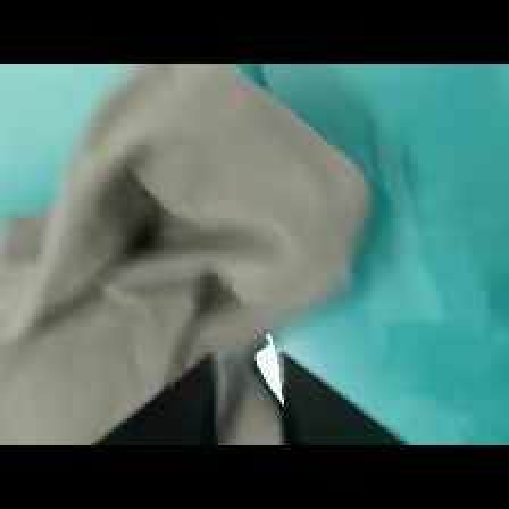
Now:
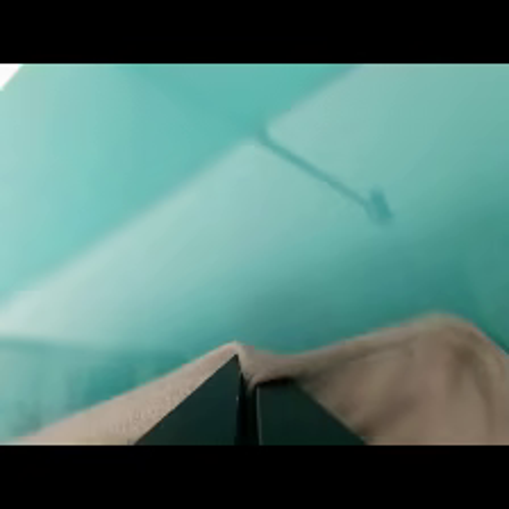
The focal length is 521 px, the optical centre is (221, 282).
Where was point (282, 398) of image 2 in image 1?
on the gripper
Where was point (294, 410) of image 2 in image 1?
on the gripper
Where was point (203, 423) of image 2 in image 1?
on the gripper
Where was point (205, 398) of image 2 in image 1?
on the gripper
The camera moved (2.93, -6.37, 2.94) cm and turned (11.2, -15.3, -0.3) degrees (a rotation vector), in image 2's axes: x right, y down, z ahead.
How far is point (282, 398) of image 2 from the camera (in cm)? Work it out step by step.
Same point in image 1: it moves with the camera, so can't triangulate
Depth by eye ~ 15.2 cm
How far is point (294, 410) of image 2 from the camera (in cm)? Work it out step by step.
Same point in image 1: it moves with the camera, so can't triangulate
Depth by eye ~ 14.4 cm
